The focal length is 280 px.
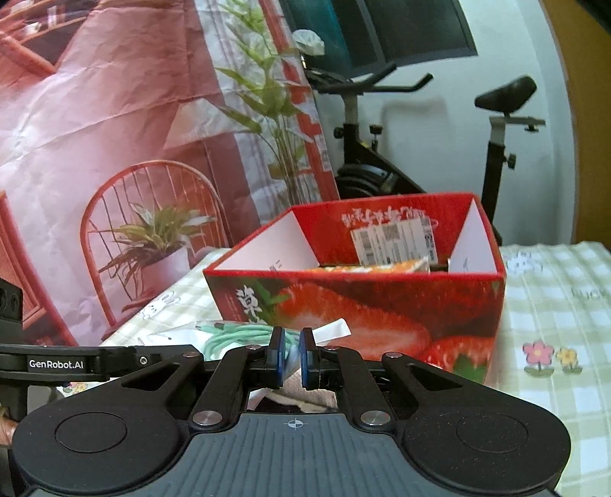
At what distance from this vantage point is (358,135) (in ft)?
3.455

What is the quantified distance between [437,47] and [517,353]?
4.529 feet

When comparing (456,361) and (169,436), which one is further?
(456,361)

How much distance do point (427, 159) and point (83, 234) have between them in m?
1.323

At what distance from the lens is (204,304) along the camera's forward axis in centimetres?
52.3

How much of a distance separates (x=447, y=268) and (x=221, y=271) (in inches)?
12.90

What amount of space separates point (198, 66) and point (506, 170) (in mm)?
1203

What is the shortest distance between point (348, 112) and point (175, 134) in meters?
0.696

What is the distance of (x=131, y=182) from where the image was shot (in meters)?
0.598

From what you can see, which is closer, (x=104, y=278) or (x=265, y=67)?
(x=104, y=278)

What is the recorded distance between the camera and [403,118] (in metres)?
1.117

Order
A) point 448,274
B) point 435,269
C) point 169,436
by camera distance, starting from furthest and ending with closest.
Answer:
point 435,269 → point 448,274 → point 169,436

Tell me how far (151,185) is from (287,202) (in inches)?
18.47

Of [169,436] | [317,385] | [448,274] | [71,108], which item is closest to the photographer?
[169,436]

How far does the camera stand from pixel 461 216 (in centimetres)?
35.0

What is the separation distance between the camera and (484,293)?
0.570 ft

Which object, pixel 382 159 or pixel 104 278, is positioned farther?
pixel 382 159

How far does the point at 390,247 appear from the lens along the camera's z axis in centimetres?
42.7

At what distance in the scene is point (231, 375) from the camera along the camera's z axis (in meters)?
0.080

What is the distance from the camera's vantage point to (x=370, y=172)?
1067mm

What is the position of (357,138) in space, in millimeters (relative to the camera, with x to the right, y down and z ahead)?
(262, -519, 1050)

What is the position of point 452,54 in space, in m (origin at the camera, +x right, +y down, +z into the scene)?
(0.694, -0.919, 0.826)

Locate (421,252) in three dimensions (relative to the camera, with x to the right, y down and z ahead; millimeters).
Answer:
(198, -23, 405)
